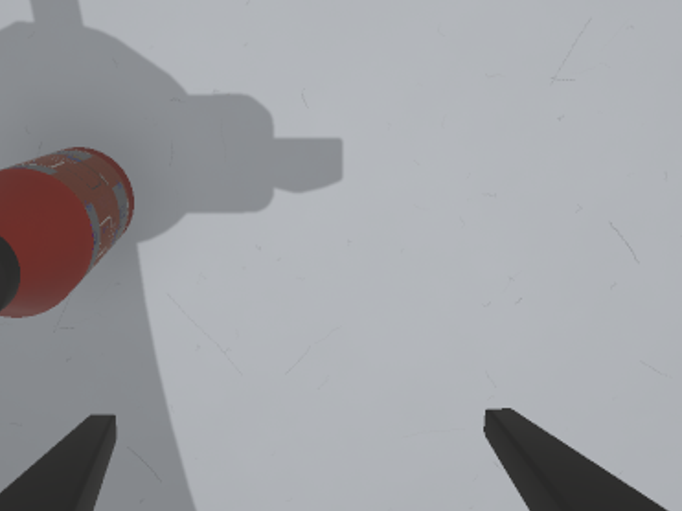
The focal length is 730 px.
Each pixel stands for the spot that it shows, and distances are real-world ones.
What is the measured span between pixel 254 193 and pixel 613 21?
189 mm

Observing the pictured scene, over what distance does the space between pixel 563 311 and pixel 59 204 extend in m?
0.268

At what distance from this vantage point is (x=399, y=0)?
35.8cm

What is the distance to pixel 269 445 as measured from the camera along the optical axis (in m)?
0.403

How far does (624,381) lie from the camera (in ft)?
1.364

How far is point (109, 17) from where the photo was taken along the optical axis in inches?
13.54

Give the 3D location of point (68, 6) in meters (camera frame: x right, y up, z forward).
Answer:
(-0.129, 0.119, 0.341)

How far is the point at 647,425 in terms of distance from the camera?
0.423 m

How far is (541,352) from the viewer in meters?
0.407

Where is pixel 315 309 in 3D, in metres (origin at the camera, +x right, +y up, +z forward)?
(-0.014, -0.029, 0.388)

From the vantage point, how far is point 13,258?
0.217 m

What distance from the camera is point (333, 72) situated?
0.362 m

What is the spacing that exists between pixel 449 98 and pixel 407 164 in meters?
0.037
